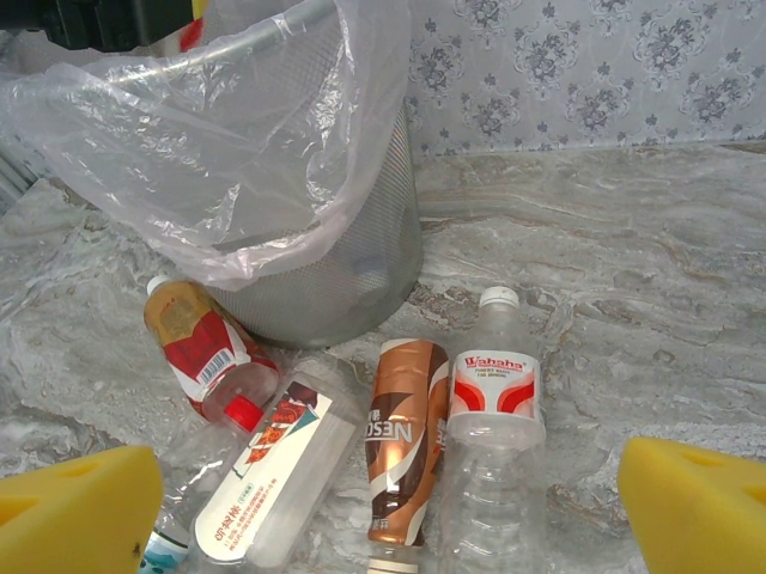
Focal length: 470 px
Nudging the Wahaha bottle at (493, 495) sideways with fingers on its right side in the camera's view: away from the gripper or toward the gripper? toward the gripper
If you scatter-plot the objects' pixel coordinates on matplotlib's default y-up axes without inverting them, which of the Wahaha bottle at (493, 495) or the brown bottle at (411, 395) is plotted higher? the Wahaha bottle
